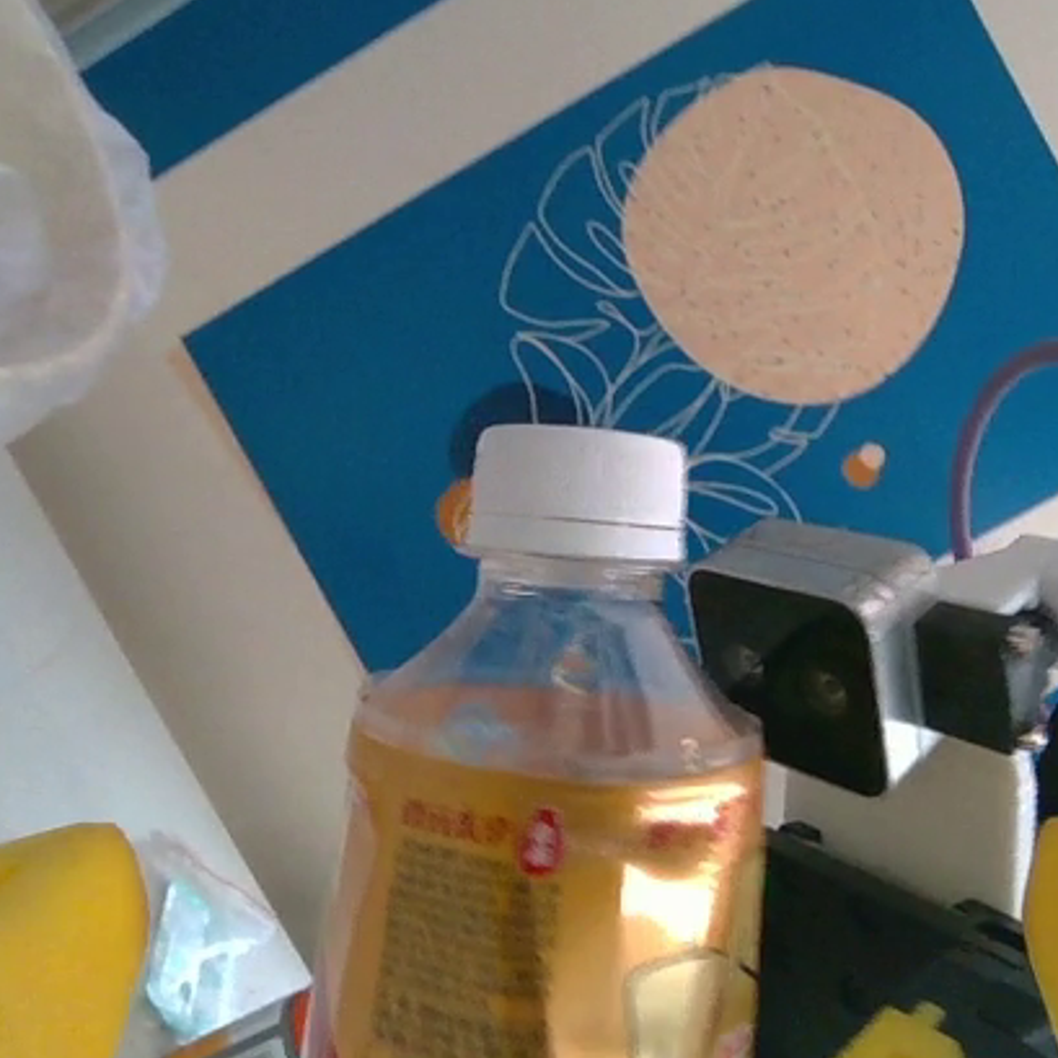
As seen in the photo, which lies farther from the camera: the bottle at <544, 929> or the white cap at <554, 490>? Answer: That's the white cap.
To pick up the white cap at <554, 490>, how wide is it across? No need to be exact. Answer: Just about 2 cm.
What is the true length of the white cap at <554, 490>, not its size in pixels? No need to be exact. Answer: I'd put the white cap at <554, 490> at 3 cm.
